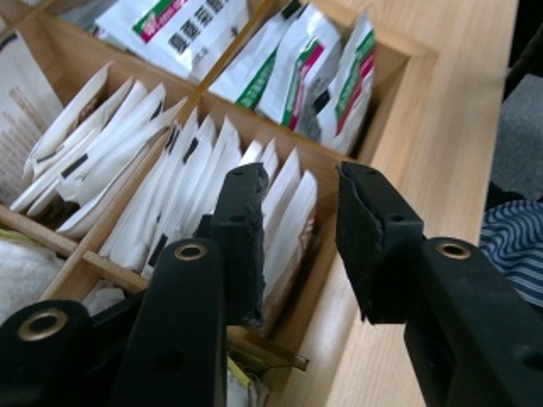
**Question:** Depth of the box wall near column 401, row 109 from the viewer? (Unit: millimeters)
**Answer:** Roughly 149 millimeters from the viewpoint.

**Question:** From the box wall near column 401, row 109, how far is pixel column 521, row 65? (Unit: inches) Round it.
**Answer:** roughly 7 inches

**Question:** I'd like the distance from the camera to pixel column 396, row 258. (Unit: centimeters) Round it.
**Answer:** It's about 8 centimeters away.

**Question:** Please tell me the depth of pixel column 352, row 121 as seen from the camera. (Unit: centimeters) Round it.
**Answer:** Approximately 16 centimeters.

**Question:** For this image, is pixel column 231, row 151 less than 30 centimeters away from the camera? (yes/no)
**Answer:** yes

